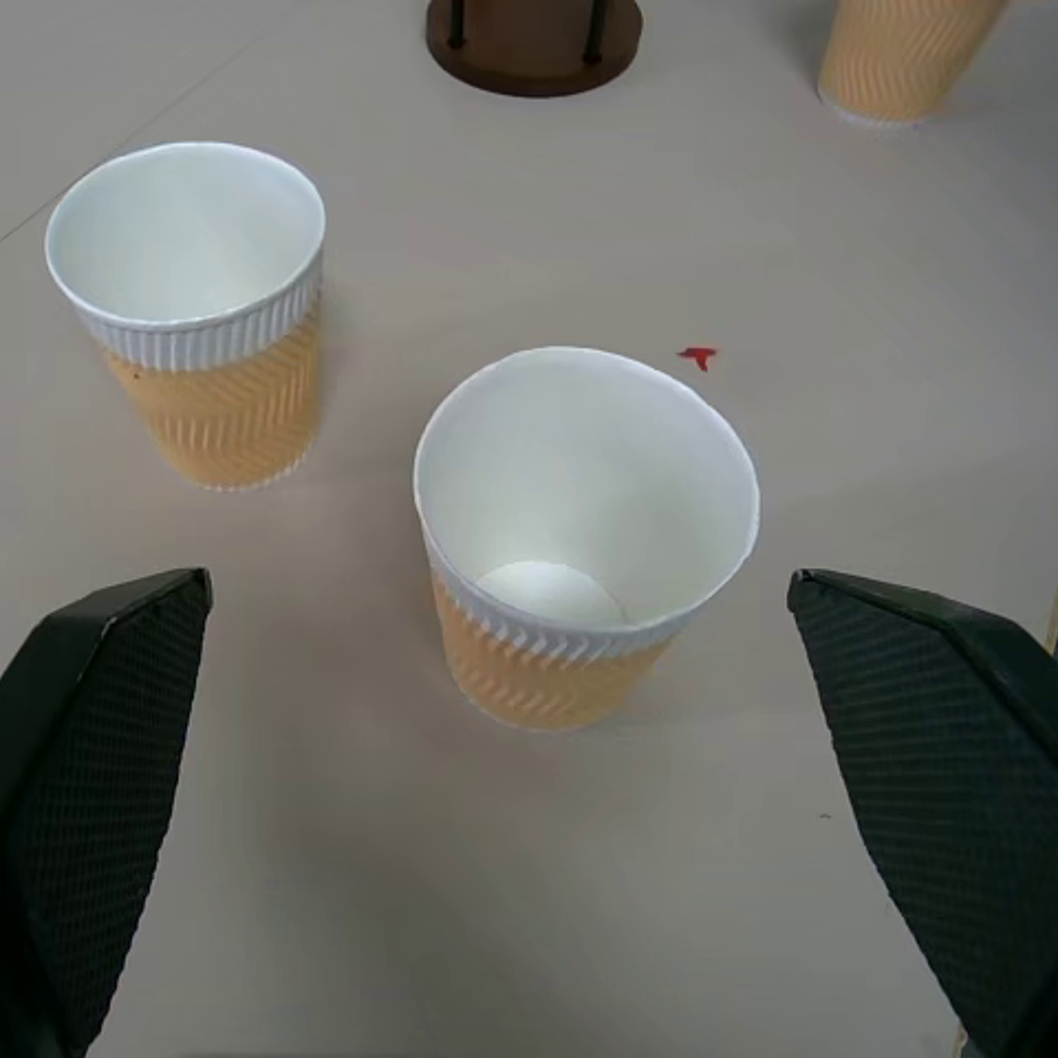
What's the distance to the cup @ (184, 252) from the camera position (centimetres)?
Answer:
26.2 centimetres
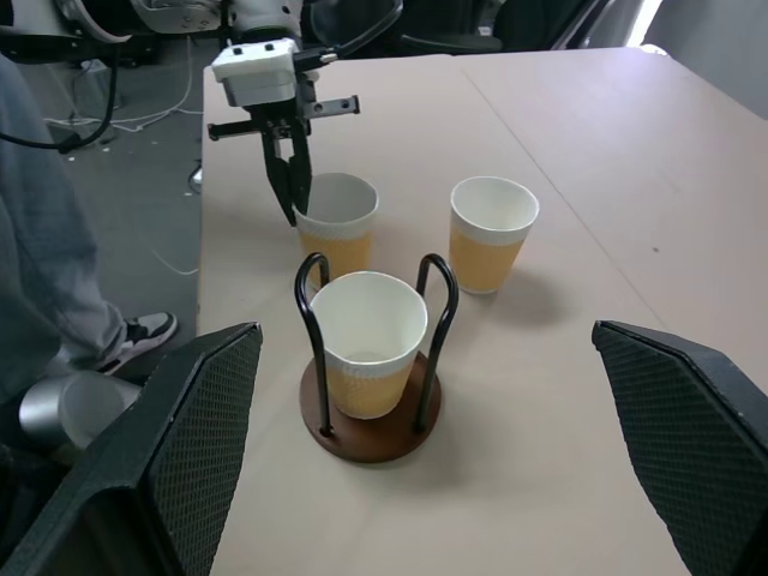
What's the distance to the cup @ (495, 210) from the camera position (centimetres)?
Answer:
42.2 centimetres
